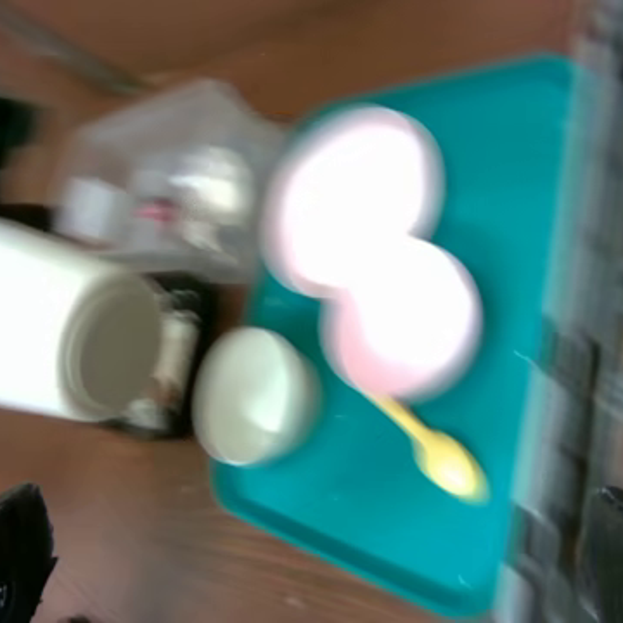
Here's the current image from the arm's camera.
Question: Suppose a hand presses on the camera-view right side of the spoon near (449, 466) and shoves it sideways; will the spoon near (449, 466) go away from the gripper or toward the gripper? Format: JSON
Answer: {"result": "toward the gripper"}

Question: If this image were projected onto a see-through screen, is the spoon near (449, 466) on the right or left for viewers on the projector's side? Format: JSON
Answer: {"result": "right"}

